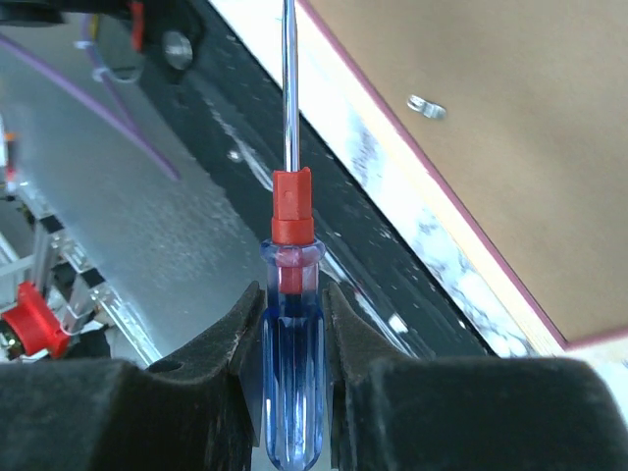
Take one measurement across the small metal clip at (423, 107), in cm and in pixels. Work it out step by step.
True size: about 2.4 cm
Edge pixels: (407, 101), (445, 115)
Size in the image = sqrt((445 - 407)^2 + (115 - 101)^2) = 40 px
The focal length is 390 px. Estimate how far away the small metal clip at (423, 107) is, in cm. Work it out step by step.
Distance = focal length * true size / size in the image = 390 * 2.4 / 40 = 23.4 cm
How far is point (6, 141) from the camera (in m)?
0.632
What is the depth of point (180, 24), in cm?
31.9
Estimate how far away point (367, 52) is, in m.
0.236
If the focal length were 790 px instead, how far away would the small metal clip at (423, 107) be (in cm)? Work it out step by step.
Distance = focal length * true size / size in the image = 790 * 2.4 / 40 = 47.4 cm
